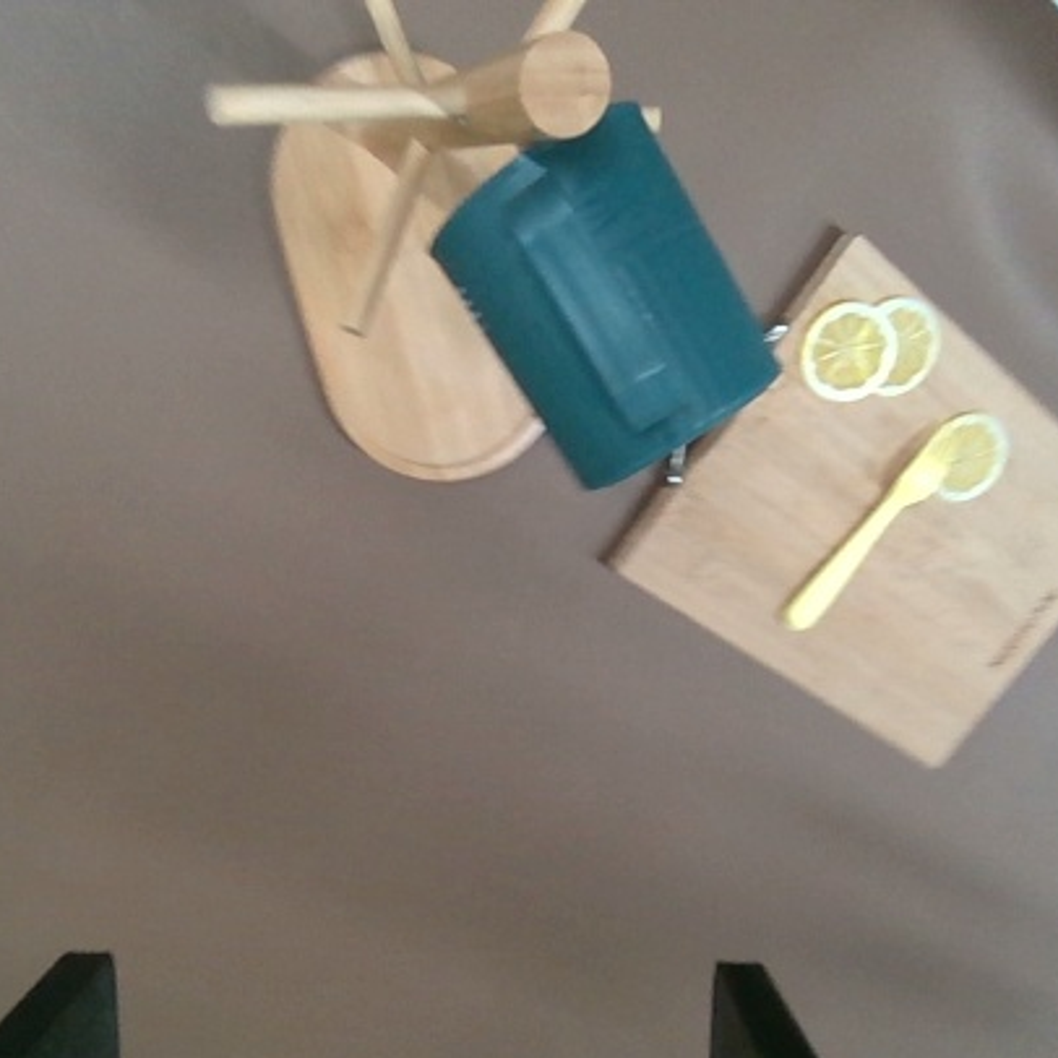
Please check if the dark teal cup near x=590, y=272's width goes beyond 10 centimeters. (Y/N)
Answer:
N.
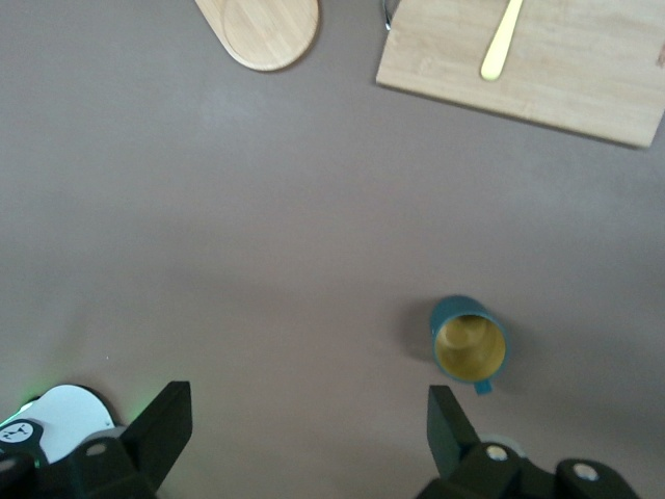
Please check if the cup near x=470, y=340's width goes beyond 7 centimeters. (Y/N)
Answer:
Y.
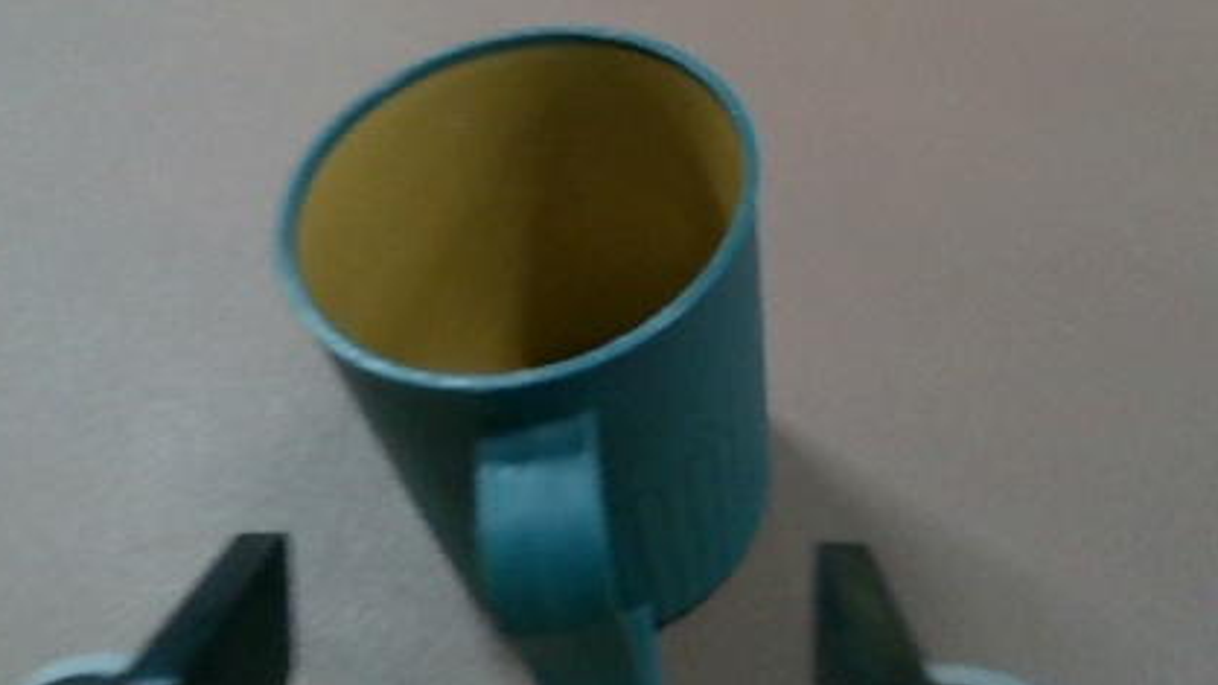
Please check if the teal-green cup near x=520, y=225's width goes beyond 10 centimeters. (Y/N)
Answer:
N.
